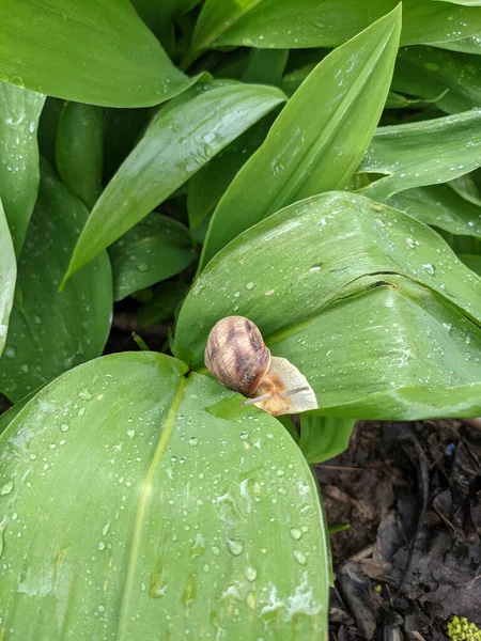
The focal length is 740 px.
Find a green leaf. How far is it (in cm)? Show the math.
Pixel: (314, 135)
Edge pixels: (201, 265), (400, 11)
Apparent size = √((400 - 201)² + (265 - 11)²) = 323 px
True size ≈ 14.5 cm
Distance from the camera = focal length · true size / apparent size = 740 · 14.5 / 323 = 33.2 cm
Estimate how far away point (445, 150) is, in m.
0.355
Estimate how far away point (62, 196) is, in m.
0.364
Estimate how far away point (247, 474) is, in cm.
26.5
